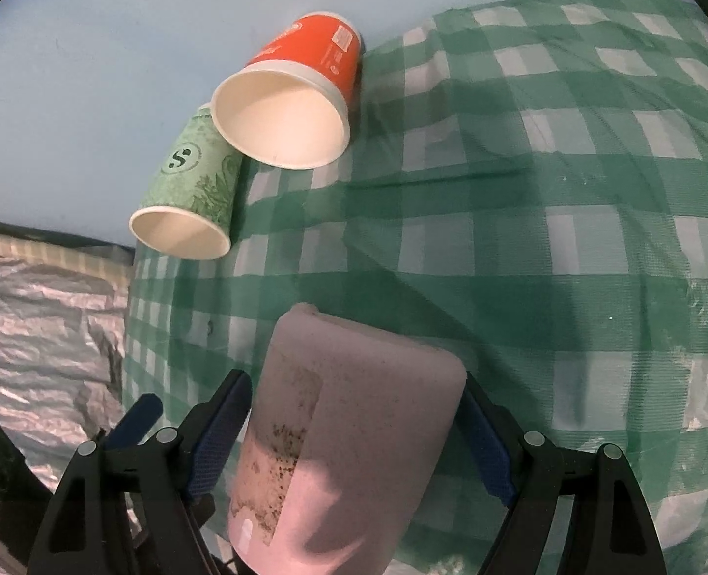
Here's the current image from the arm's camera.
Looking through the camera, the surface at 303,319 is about 0.086 m away.
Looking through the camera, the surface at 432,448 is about 0.077 m away.
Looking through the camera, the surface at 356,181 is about 0.168 m away.
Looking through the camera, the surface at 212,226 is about 0.192 m away.
